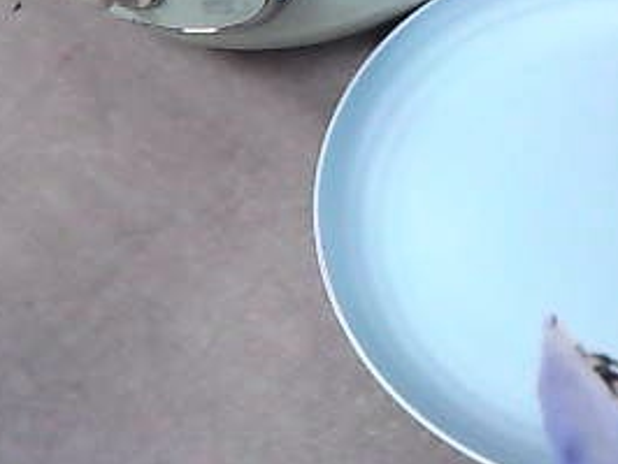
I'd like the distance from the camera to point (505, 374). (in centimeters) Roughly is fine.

36

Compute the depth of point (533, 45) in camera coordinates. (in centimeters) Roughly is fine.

40

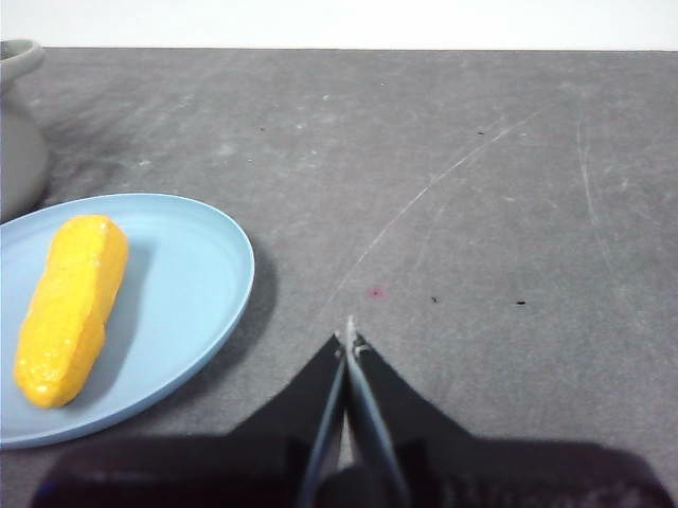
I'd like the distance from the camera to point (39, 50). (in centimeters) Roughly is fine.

32

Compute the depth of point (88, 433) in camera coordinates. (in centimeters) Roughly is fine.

21

